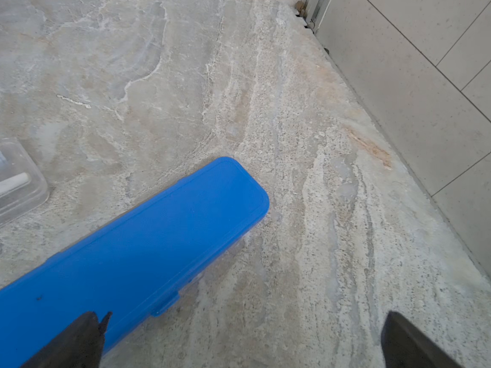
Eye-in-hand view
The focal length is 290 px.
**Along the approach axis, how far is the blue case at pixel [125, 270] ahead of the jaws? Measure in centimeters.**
4.4 cm.

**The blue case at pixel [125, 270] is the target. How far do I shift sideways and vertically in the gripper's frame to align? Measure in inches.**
2.3 in to the left, 1.0 in down.

